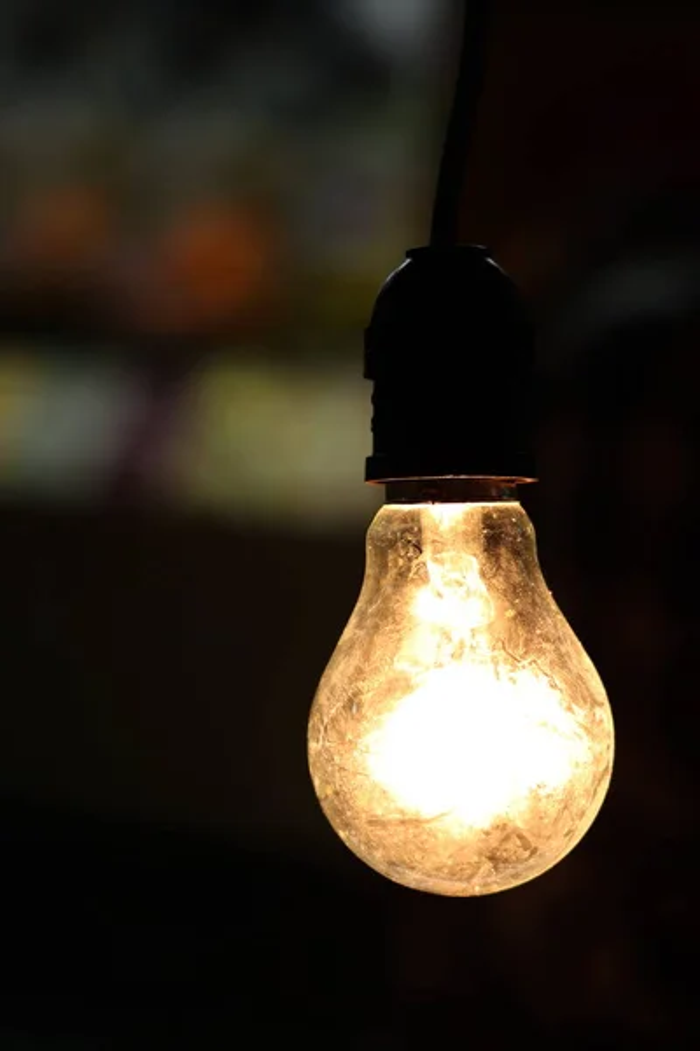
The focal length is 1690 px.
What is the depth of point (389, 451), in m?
0.336
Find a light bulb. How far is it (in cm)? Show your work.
Pixel: (459, 705)
Opposite edges: (448, 505), (466, 894)
Size in pixels = √((466 − 448)² + (894 − 505)²) = 389 px
Real size ≈ 7.8 cm
Distance = focal length × real size / size in pixels = 1690 × 7.8 / 389 = 33.9 cm
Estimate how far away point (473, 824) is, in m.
0.329
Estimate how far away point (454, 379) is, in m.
0.332
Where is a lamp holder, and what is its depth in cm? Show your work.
Pixel: (450, 370)
Opposite edges: (447, 246), (454, 477)
Size in pixels = √((454 − 447)² + (477 − 246)²) = 231 px
Real size ≈ 4.6 cm
Distance = focal length × real size / size in pixels = 1690 × 4.6 / 231 = 33.7 cm
